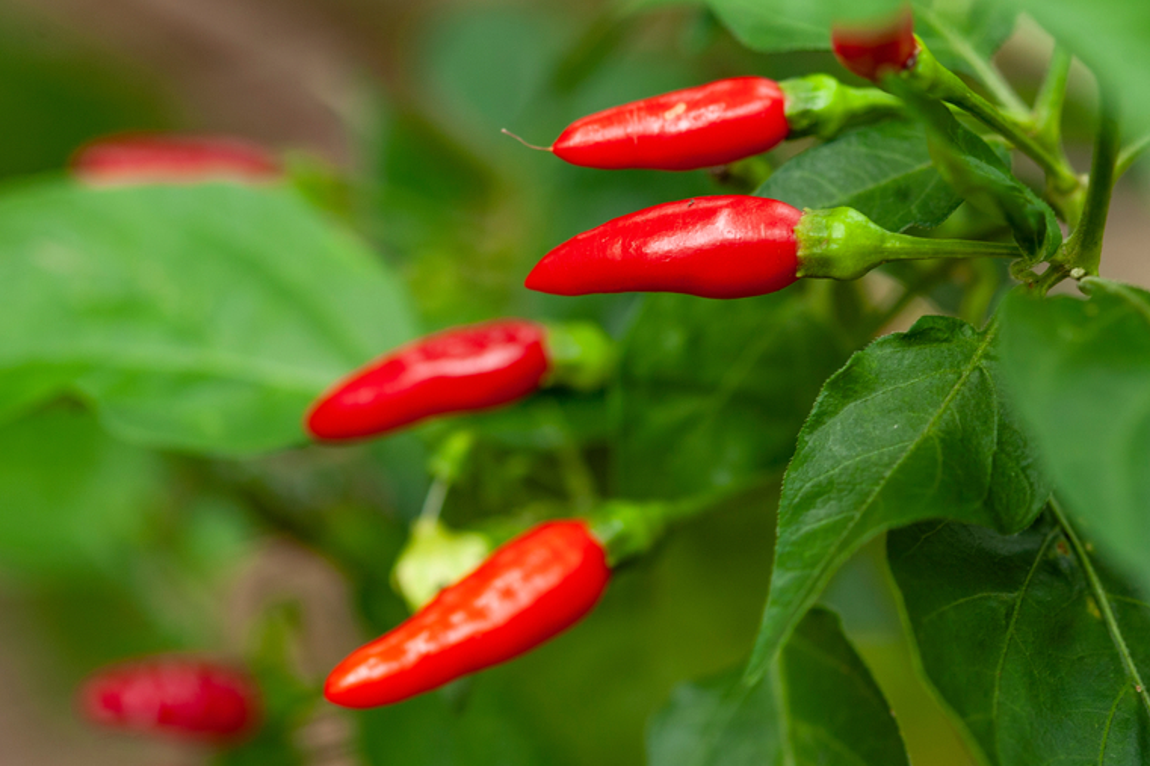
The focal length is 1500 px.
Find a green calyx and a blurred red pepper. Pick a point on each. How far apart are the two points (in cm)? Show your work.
Green calyx: at (872, 245), depth ≈ 11.9 cm
Blurred red pepper: at (460, 376), depth ≈ 15.5 cm
Difference in the image plane ≈ 3.9 cm
Depth difference = 15.5 - 11.9 = 3.6 cm
Straight-line distance = sqrt(difference in the image plane^2 + depth difference^2) = sqrt(3.9^2 + 3.6^2) = 5.3 cm
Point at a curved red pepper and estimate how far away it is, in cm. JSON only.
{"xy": [479, 617], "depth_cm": 13.4}
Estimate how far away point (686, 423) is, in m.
0.15
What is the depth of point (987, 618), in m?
0.12
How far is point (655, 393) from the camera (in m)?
0.15
